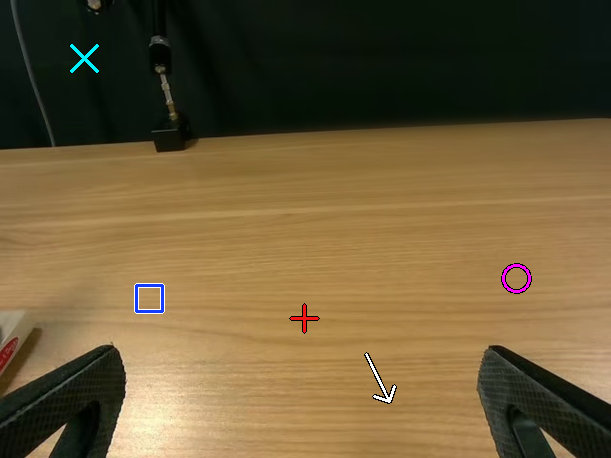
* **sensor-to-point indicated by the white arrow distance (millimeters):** 233
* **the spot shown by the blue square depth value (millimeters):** 322
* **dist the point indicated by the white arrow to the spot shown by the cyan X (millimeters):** 739
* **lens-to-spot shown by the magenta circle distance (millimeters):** 312
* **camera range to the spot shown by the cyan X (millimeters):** 656
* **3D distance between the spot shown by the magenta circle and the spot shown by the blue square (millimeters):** 315
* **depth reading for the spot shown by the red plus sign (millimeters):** 293
